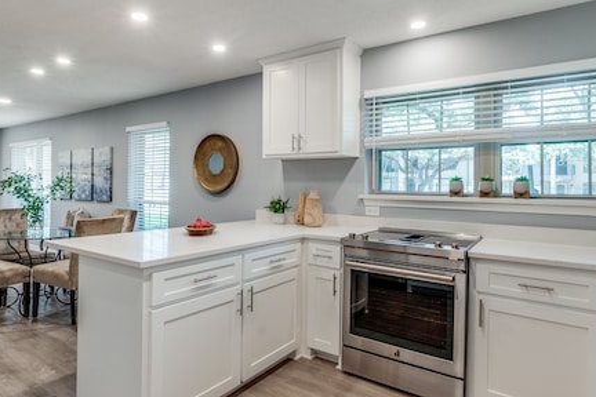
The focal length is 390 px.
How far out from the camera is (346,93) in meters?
3.16

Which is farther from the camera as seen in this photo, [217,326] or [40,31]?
[40,31]

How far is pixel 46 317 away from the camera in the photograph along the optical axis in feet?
12.1

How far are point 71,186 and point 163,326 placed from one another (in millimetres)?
5213

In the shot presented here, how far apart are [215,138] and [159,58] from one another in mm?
1065

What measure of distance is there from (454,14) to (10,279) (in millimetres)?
4290

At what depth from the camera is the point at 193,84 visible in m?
4.45

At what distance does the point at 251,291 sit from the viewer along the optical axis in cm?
248

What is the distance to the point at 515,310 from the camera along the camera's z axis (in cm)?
221

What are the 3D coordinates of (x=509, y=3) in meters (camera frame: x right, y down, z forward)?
(1.35, -1.26, 2.51)

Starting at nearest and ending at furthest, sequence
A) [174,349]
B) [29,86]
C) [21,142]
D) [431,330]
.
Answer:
[174,349], [431,330], [29,86], [21,142]

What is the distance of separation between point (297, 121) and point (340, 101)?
0.43 metres

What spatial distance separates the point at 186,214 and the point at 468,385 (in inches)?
134

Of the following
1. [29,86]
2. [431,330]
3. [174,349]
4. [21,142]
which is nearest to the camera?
[174,349]

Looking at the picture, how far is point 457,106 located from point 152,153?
3.78 meters

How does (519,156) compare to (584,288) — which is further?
(519,156)

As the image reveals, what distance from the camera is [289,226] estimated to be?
3.36m

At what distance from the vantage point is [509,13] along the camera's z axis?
2649 millimetres

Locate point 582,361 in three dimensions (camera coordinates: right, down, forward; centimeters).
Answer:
(143, 82, 206)

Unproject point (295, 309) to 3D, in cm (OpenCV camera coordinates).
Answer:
(-3, 83, 294)

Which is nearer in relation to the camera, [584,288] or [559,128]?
[584,288]

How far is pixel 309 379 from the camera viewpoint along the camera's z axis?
8.86 feet

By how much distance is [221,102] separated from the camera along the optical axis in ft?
14.1
